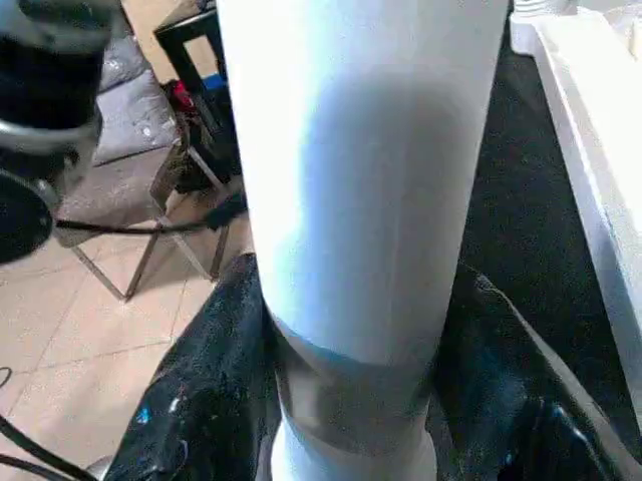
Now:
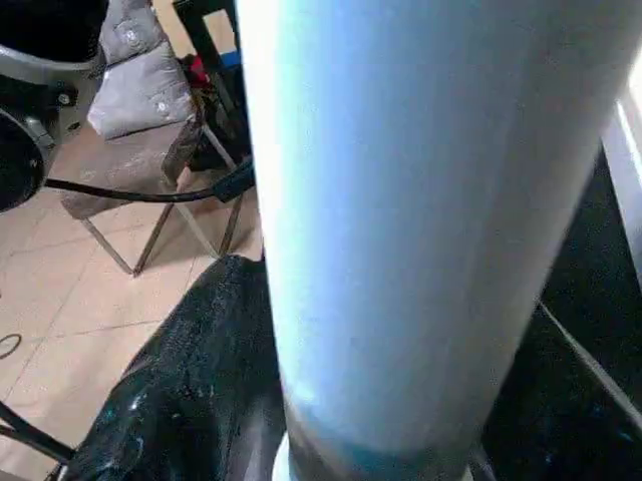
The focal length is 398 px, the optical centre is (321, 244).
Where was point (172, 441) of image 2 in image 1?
on the gripper
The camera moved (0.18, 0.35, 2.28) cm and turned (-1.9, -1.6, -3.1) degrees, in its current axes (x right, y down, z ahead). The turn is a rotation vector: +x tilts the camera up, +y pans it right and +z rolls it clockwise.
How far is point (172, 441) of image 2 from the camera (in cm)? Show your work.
Same point in image 1: it moves with the camera, so can't triangulate
Estimated depth ≈ 5.5 cm
